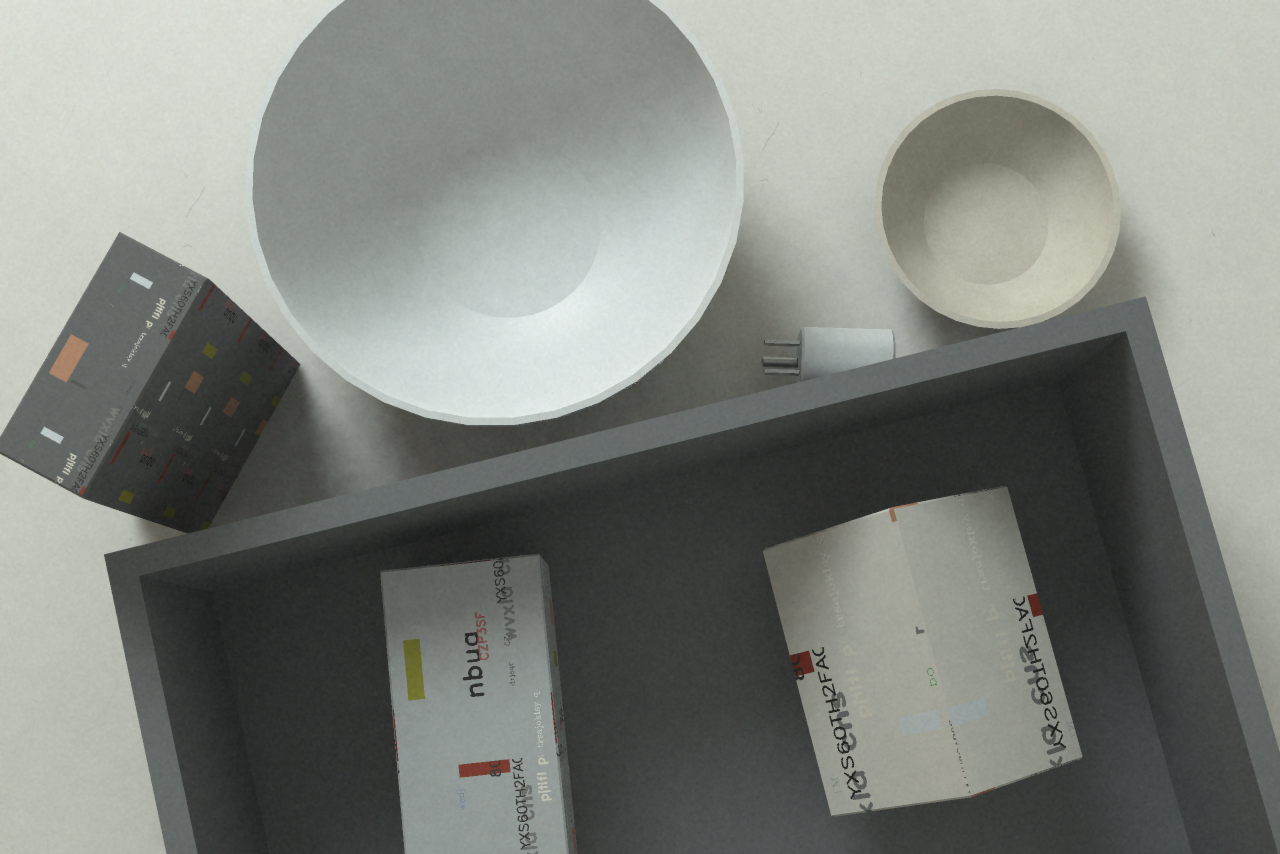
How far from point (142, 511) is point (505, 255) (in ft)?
0.67

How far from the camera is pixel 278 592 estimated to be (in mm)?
798

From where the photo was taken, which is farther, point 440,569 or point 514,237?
point 514,237

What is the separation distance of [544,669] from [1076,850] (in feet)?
0.80

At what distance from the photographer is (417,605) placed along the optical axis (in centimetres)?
72.3

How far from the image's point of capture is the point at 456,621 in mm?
722

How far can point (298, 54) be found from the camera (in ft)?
2.46

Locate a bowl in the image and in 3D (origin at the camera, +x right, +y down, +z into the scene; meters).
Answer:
(997,208), at (0.158, -0.097, 0.819)

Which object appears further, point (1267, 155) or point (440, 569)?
point (1267, 155)

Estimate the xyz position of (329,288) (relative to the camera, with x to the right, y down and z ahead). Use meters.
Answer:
(-0.132, -0.059, 0.784)

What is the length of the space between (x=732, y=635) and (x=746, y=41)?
0.27 m

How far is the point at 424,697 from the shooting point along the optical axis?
2.355 ft

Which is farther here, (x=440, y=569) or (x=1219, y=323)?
(x=1219, y=323)

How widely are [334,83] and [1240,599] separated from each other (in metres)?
0.45

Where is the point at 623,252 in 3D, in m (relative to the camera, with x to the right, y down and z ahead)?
(-0.007, -0.077, 0.813)

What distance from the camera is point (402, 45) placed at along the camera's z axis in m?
0.79

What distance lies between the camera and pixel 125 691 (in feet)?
2.61

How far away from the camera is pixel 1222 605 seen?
67.9 cm
